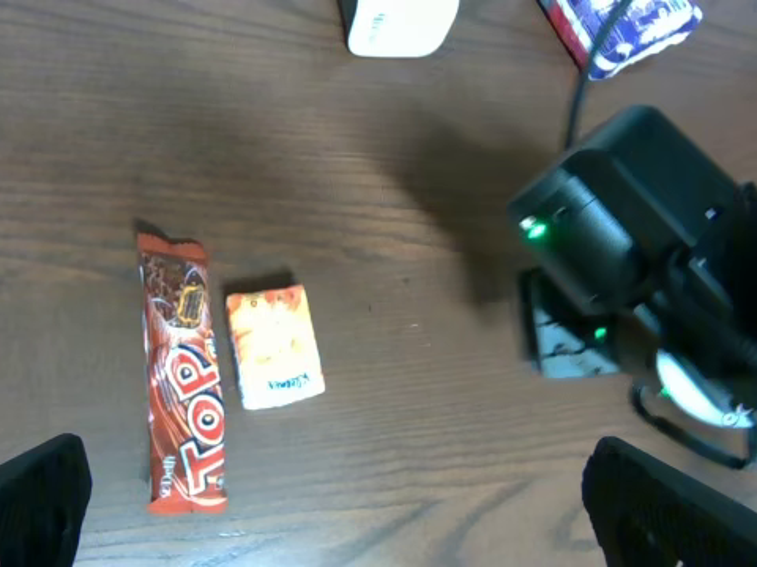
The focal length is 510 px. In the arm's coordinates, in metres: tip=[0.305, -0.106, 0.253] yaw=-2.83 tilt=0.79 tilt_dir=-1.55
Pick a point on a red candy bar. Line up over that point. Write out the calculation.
Red candy bar: pixel (183, 380)
Going straight down, the gripper lands at: (220, 445)
Gap right in the picture ≈ -0.026 m
Gap up in the picture ≈ 0.039 m
Picture right, in the arm's axes = (cos(yaw), sin(yaw)) = (cos(-2.83), sin(-2.83)) = (-0.952, -0.307)
Picture up, in the arm's axes = (-sin(yaw), cos(yaw)) = (0.307, -0.952)
Move = gap right × picture right + gap up × picture up = -0.026 × (-0.952, -0.307) + 0.039 × (0.307, -0.952) = (0.037, -0.029) m
New position = tip + move = (0.305, -0.106) + (0.037, -0.029) = (0.342, -0.135) m
Distance to move = √(0.037² + (-0.029)²) = 0.047 m
Lined up to begin with (within 0.02 m)? 0.047 ≥ 0.02, so no
